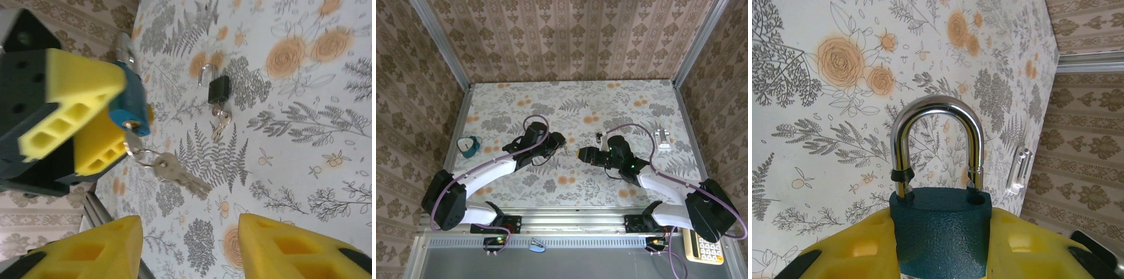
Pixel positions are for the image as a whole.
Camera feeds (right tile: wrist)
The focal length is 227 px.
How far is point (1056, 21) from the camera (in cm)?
60.2
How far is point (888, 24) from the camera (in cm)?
21.8
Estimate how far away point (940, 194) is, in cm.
8.8
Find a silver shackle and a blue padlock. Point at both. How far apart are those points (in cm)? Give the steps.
Silver shackle: at (937, 110), depth ≈ 7.2 cm
Blue padlock: at (941, 232), depth ≈ 7.8 cm
Difference in the image plane ≈ 4.2 cm
Depth difference = 7.8 - 7.2 = 0.6 cm
Total distance = √(difference in the image plane² + depth difference²) = √(4.2² + 0.6²) = 4.2 cm
